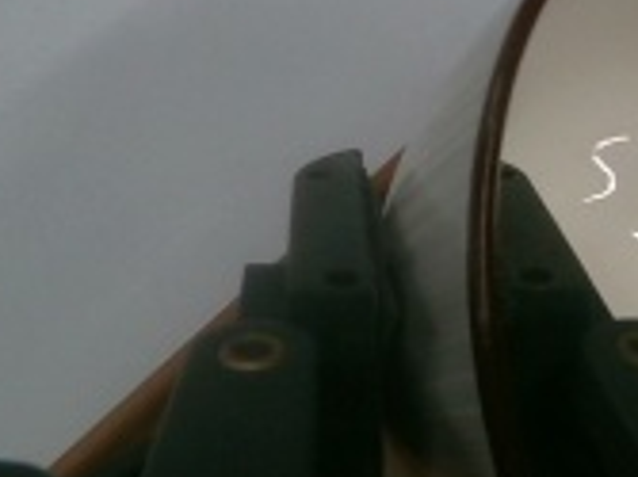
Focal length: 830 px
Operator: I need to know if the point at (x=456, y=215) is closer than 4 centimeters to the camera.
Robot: No.
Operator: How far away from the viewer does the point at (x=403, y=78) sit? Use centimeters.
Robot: 16.6 centimeters.
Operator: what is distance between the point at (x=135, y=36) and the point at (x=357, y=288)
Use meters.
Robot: 0.093 meters.
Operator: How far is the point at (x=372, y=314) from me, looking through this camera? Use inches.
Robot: 3.0 inches.
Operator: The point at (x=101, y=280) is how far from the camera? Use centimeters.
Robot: 13.4 centimeters.
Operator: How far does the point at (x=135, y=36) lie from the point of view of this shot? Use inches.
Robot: 5.9 inches.
